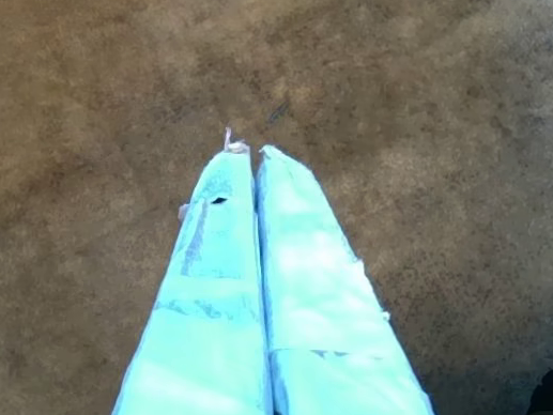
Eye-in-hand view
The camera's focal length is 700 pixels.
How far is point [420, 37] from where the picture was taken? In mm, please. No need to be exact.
Depth: 609 millimeters.
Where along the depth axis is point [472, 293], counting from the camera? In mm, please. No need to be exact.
I'd estimate 617 millimeters.
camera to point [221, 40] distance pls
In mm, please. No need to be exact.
Point [221, 40] sits about 582 millimeters away.
